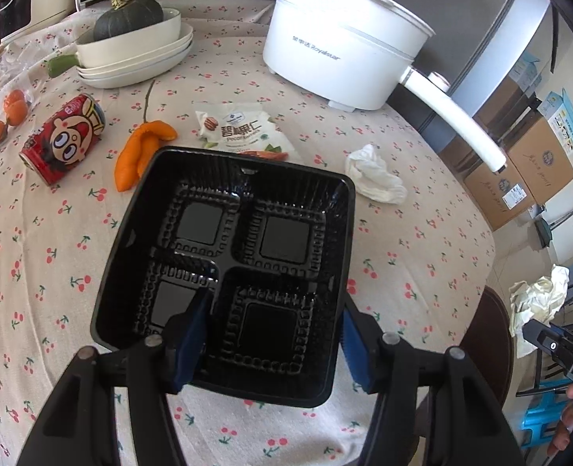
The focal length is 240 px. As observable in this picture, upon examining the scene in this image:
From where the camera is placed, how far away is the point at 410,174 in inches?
11.11

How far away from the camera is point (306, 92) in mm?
303

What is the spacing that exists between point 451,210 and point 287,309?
28.9 centimetres

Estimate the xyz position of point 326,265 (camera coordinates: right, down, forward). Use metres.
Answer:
(0.020, 0.016, 0.122)

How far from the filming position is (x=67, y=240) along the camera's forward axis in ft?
0.427

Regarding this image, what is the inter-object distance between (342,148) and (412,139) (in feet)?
0.576

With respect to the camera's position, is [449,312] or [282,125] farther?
[282,125]

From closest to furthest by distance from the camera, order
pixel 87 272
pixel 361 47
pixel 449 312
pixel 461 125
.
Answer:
1. pixel 87 272
2. pixel 449 312
3. pixel 361 47
4. pixel 461 125

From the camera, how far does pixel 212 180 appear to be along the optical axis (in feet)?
0.435

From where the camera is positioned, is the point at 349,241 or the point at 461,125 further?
the point at 461,125

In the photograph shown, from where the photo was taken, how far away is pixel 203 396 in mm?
121

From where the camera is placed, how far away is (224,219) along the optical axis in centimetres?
13.1

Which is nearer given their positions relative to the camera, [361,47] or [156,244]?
[156,244]

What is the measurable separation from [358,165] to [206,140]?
141mm

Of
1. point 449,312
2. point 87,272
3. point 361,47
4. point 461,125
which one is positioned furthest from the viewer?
point 461,125

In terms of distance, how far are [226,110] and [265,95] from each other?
0.081m

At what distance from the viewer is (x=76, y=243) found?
133 mm

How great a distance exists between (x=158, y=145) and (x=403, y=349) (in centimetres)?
21.4

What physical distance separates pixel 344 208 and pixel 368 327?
0.061 meters

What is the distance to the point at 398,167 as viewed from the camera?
0.914ft

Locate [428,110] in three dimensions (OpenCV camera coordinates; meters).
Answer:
(0.318, -0.266, 0.417)

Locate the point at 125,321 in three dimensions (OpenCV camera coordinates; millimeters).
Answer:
(-84, 47, 101)

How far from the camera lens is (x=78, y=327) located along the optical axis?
0.110 m
